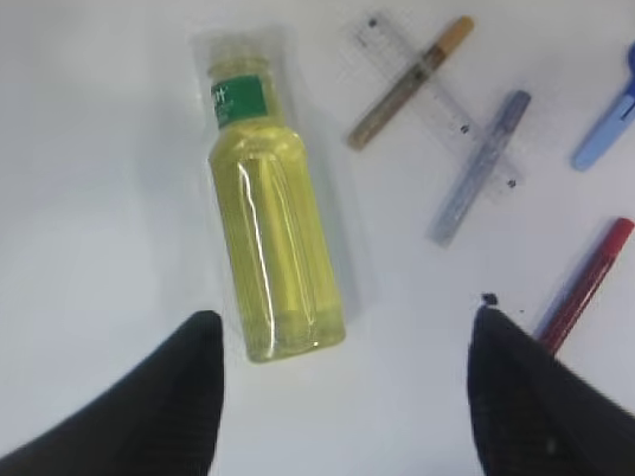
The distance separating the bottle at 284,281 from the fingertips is 218 mm.
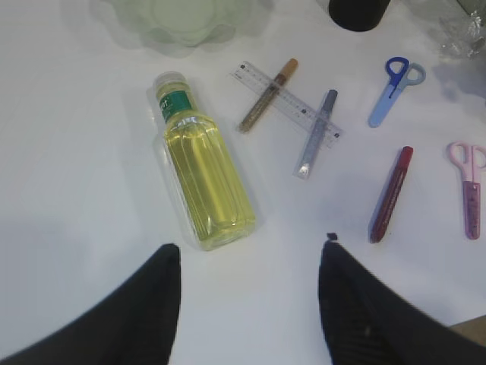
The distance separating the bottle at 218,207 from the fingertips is 237 mm.
